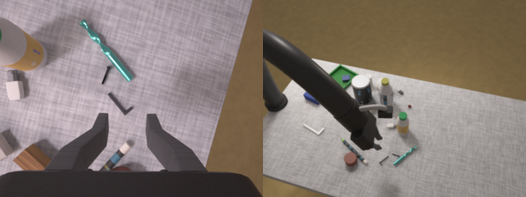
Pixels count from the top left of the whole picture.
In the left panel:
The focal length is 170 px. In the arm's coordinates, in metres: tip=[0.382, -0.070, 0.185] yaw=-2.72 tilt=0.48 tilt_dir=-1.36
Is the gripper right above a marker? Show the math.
Marker: at (116, 157)
Where the gripper would land: (118, 108)
Gap right in the image ~ -0.003 m
Gap up in the image ~ -0.070 m
Image right, in the arm's axes = (cos(yaw), sin(yaw)) = (cos(-2.72), sin(-2.72)) = (-0.912, -0.409)
Image up, in the arm's axes = (-sin(yaw), cos(yaw)) = (0.409, -0.912)
Move = gap right * image right + gap up * image up = -0.003 * (-0.912, -0.409) + (-0.070) * (0.409, -0.912) = (-0.026, 0.065) m
Target = tip + move = (0.382, -0.070) + (-0.026, 0.065) = (0.356, -0.005) m
Distance to move = sqrt((-0.026)**2 + 0.065**2) = 0.070 m
Lined up (within 0.02 m)? 0.070 >= 0.02, so no
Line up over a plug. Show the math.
Plug: at (14, 85)
Where the gripper would land: (118, 108)
Gap right in the image ~ -0.138 m
Gap up in the image ~ 0.030 m
Image right, in the arm's axes = (cos(yaw), sin(yaw)) = (cos(-2.72), sin(-2.72)) = (-0.912, -0.409)
Image up, in the arm's axes = (-sin(yaw), cos(yaw)) = (0.409, -0.912)
Move = gap right * image right + gap up * image up = -0.138 * (-0.912, -0.409) + 0.030 * (0.409, -0.912) = (0.138, 0.029) m
Target = tip + move = (0.382, -0.070) + (0.138, 0.029) = (0.520, -0.041) m
Distance to move = sqrt(0.138**2 + 0.029**2) = 0.141 m
Already lined up (within 0.02 m)? 0.141 >= 0.02, so no
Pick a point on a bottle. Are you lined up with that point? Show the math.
Bottle: at (20, 48)
Where the gripper would land: (118, 108)
Gap right in the image ~ -0.102 m
Gap up in the image ~ 0.066 m
Image right, in the arm's axes = (cos(yaw), sin(yaw)) = (cos(-2.72), sin(-2.72)) = (-0.912, -0.409)
Image up, in the arm's axes = (-sin(yaw), cos(yaw)) = (0.409, -0.912)
Move = gap right * image right + gap up * image up = -0.102 * (-0.912, -0.409) + 0.066 * (0.409, -0.912) = (0.120, -0.018) m
Target = tip + move = (0.382, -0.070) + (0.120, -0.018) = (0.502, -0.088) m
Distance to move = sqrt(0.120**2 + (-0.018)**2) = 0.121 m
Lined up (within 0.02 m)? 0.121 >= 0.02, so no
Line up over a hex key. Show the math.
Hex key: at (119, 105)
Where the gripper would land: (118, 108)
Gap right in the image ~ 0.001 m
Gap up in the image ~ 0.004 m
Image right, in the arm's axes = (cos(yaw), sin(yaw)) = (cos(-2.72), sin(-2.72)) = (-0.912, -0.409)
Image up, in the arm's axes = (-sin(yaw), cos(yaw)) = (0.409, -0.912)
Move = gap right * image right + gap up * image up = 0.001 * (-0.912, -0.409) + 0.004 * (0.409, -0.912) = (0.001, -0.004) m
Target = tip + move = (0.382, -0.070) + (0.001, -0.004) = (0.383, -0.074) m
Distance to move = sqrt(0.001**2 + (-0.004)**2) = 0.004 m
Already lined up (within 0.02 m)? 0.004 < 0.02, so yes
